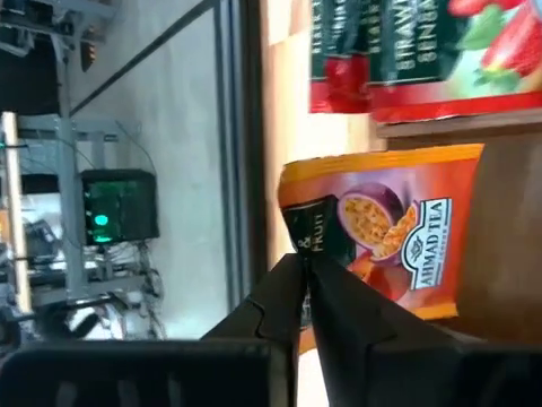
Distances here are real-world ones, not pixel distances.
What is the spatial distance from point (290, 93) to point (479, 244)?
0.15 meters

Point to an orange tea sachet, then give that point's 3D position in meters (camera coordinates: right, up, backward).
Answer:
[390,242], at (0.038, -0.012, -0.115)

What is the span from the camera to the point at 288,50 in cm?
25.2

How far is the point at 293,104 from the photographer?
25.1cm

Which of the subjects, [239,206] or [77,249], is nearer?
[239,206]

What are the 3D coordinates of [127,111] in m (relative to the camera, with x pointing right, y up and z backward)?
(-1.290, 0.824, -3.287)

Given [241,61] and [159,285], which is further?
[159,285]

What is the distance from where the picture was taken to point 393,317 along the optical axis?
0.217ft

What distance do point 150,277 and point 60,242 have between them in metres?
0.73

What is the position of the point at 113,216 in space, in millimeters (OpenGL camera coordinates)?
(-1132, -94, -2633)

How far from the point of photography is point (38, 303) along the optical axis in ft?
8.60

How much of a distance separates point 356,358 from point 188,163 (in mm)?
2419

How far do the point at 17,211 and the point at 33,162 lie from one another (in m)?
0.48

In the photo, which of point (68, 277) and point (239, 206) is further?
point (68, 277)

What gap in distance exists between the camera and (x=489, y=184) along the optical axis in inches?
5.97

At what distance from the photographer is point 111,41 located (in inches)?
135.29

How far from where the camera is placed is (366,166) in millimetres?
107

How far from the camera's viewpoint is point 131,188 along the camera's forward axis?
2.68 meters
